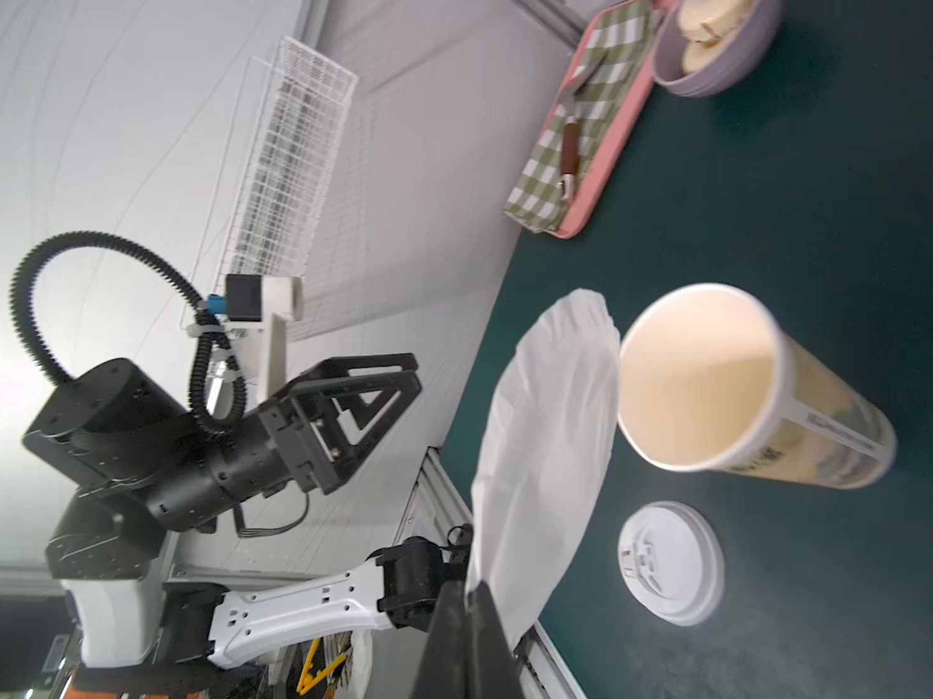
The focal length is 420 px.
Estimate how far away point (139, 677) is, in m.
0.41
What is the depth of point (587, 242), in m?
0.55
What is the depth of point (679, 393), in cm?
20.4
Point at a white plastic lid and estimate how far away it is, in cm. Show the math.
Pixel: (669, 554)
Edges: (627, 586), (717, 541)
Span in pixels = √((717 − 627)² + (586 − 541)²) = 101 px
Real span ≈ 8.1 cm
Distance = focal length × real span / span in pixels = 420 × 8.1 / 101 = 33.7 cm
